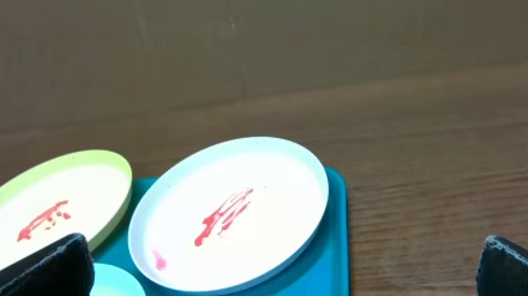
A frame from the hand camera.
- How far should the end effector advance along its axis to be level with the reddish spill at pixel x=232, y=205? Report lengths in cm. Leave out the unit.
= 24.2
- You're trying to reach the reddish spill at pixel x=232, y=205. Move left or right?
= left
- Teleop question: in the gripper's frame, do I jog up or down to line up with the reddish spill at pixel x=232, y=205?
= down
